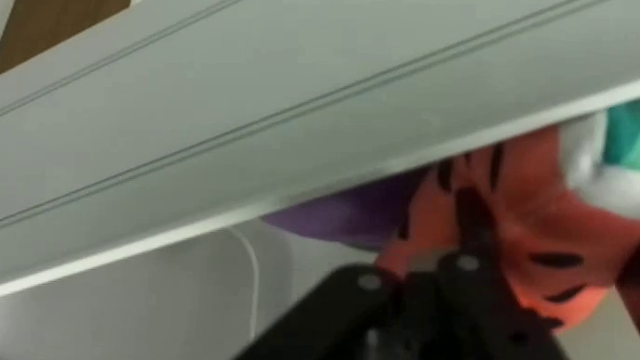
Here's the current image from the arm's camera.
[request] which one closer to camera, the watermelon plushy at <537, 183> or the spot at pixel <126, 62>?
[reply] the watermelon plushy at <537, 183>
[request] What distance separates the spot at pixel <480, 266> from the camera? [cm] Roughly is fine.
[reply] 12 centimeters
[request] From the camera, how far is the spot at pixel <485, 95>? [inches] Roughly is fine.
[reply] 5 inches
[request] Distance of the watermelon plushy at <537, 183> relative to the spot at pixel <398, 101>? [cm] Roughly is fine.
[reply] 4 centimeters
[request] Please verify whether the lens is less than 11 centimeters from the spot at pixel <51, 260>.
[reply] nope
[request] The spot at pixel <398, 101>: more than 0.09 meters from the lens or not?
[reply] yep
